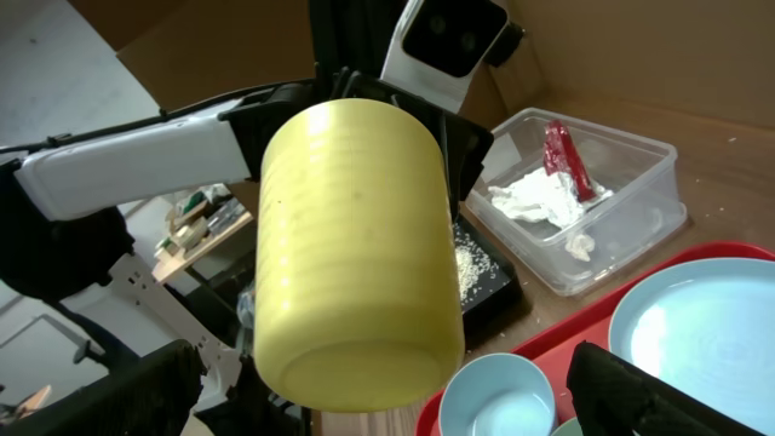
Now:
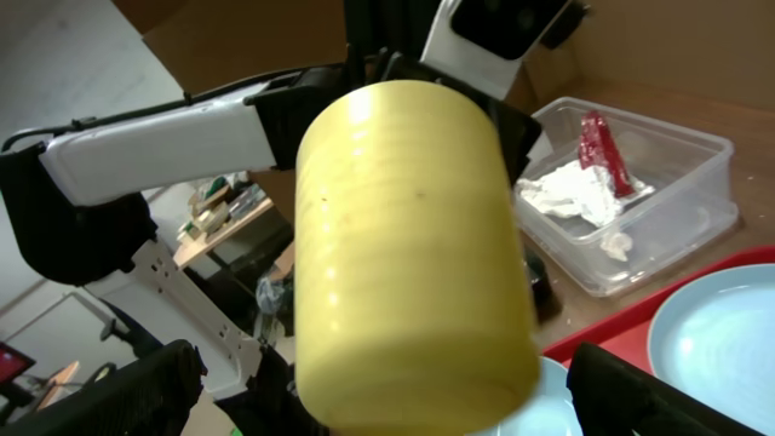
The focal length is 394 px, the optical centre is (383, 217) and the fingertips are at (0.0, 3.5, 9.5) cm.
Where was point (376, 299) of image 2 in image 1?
[318, 279]
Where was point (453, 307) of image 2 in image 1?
[382, 284]
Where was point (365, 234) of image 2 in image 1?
[310, 228]
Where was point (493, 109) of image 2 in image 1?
[443, 121]
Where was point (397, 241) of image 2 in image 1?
[336, 233]
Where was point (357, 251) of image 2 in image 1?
[305, 242]
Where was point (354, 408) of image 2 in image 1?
[301, 374]
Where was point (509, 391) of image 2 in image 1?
[434, 359]
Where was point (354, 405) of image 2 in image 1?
[301, 370]
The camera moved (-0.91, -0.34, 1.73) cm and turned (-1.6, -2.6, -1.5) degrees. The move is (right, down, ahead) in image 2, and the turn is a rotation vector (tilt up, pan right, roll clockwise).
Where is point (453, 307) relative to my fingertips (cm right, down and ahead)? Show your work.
Match in image 1: (382, 284)
Lens distortion: small
With the camera's turn undone = (382, 284) rotated by (1.6, 2.6, 1.5) degrees = (398, 273)
Disparity in x = 398 - 453 = -55 px
Pixels from centre = 398 - 383 = 15 px
Depth = (focal length · move right - pixels from centre · move ahead) / disparity = (394 · (-0.91) - 15 · 1.73) / (-55) = (-358.54 - 25.95) / (-55) = -384.49 / (-55) = 7.0 cm
Right of the camera = (x - centre x) · depth / focal length = (453 - 383) · 7.0 / 394 = 1.2 cm
Down from the camera = (y - centre y) · depth / focal length = (307 - 217) · 7.0 / 394 = 1.6 cm
Offset = (right, down, depth) - fingertips = (1.2, 1.6, 7.0) - (0.0, 3.5, 9.5) = (1.2, -1.9, -2.5) cm
Between the fingers? no
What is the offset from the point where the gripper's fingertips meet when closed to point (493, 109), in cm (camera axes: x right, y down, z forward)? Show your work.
Match in image 1: (443, 121)
Lens distortion: small
With the camera's turn undone = (443, 121) rotated by (1.6, 2.6, 1.5) degrees = (465, 110)
Disparity in x = 465 - 493 = -28 px
Pixels from centre = 465 - 383 = 82 px
Depth = (focal length · move right - pixels from centre · move ahead) / disparity = (394 · (-0.91) - 82 · 1.73) / (-28) = (-358.54 - 141.86) / (-28) = -500.4 / (-28) = 17.9 cm
Right of the camera = (x - centre x) · depth / focal length = (493 - 383) · 17.9 / 394 = 5.0 cm
Down from the camera = (y - centre y) · depth / focal length = (109 - 217) · 17.9 / 394 = -4.9 cm
Offset = (right, down, depth) - fingertips = (5.0, -4.9, 17.9) - (0.0, 3.5, 9.5) = (5.0, -8.4, 8.4) cm
Between the fingers? no
